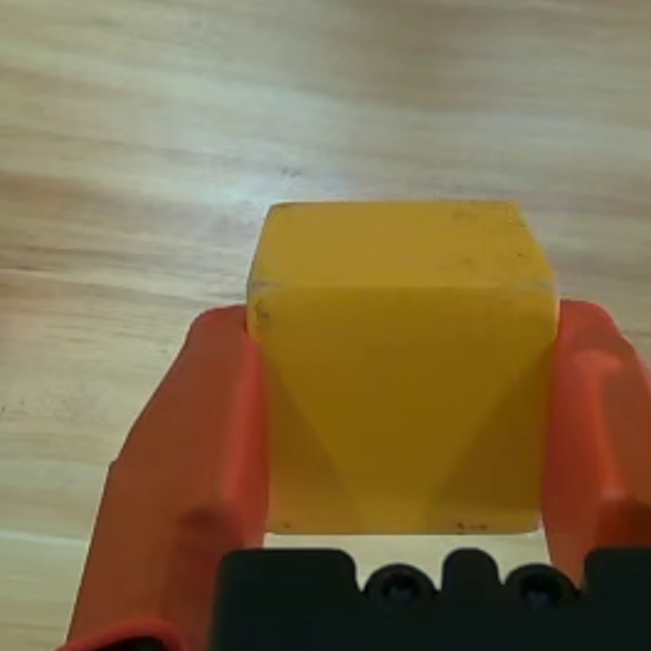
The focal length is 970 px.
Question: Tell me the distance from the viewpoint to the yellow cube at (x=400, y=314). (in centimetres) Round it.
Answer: 13 centimetres

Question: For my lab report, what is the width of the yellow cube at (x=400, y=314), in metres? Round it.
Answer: 0.04 metres

